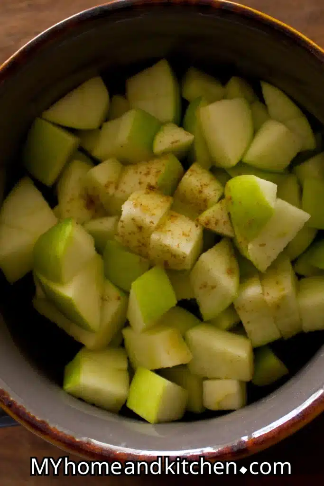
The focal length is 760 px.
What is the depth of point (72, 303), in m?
0.305
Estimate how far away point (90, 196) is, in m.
0.331
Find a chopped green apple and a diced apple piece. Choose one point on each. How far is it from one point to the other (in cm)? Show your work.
Chopped green apple: pixel (282, 296), depth ≈ 30.7 cm
Diced apple piece: pixel (215, 279), depth ≈ 30.9 cm
Gap across the image ≈ 2.8 cm
Depth gap = 30.9 − 30.7 = 0.2 cm
Total distance = √(gap across the image² + depth gap²) = √(2.8² + 0.2²) = 2.8 cm
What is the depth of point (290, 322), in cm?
31.3
